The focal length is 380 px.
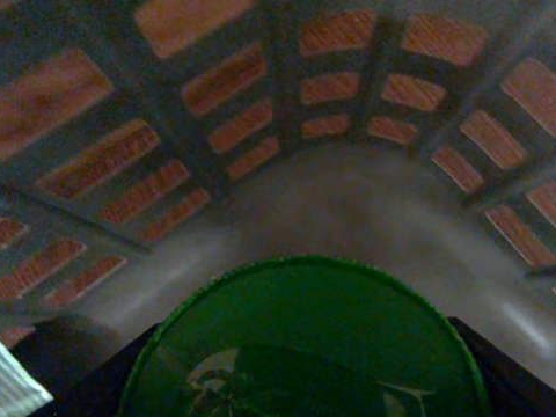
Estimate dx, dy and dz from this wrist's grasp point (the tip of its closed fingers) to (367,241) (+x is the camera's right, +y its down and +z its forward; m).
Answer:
(0.028, -0.021, 0.050)

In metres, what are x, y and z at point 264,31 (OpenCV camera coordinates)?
(-0.003, -0.041, 0.089)

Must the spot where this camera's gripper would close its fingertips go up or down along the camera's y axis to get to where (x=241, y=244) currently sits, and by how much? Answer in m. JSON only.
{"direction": "up", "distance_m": 0.020}

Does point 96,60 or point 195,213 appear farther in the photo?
point 195,213

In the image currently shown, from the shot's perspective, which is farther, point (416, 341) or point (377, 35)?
point (377, 35)

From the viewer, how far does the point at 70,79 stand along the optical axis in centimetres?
6.9

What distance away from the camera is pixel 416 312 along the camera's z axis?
0.211ft

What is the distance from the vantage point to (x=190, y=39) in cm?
7.9

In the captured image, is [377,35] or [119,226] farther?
[119,226]

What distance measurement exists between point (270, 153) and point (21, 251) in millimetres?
78

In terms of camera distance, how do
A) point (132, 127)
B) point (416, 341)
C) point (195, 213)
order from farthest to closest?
point (195, 213) > point (132, 127) > point (416, 341)

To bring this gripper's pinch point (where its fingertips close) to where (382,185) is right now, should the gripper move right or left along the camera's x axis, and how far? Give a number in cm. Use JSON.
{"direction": "right", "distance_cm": 3.4}

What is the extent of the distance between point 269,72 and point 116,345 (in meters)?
0.11

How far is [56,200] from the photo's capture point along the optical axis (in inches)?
3.63

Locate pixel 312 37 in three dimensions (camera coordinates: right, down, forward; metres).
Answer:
(0.009, -0.044, 0.095)

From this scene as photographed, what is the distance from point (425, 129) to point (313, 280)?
84mm

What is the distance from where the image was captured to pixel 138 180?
106 millimetres

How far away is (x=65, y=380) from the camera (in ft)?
0.43

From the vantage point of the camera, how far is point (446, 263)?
0.463 feet

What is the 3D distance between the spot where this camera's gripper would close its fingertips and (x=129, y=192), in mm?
63

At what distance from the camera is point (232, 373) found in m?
0.06

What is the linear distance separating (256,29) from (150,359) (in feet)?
0.24

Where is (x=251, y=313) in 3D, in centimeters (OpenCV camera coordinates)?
(-0.4, 1.8, 6.5)

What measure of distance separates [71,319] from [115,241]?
0.04 meters

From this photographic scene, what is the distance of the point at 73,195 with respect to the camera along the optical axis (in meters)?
0.09

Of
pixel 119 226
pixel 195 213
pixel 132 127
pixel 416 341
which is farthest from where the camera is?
pixel 195 213

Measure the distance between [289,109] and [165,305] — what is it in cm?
8.3
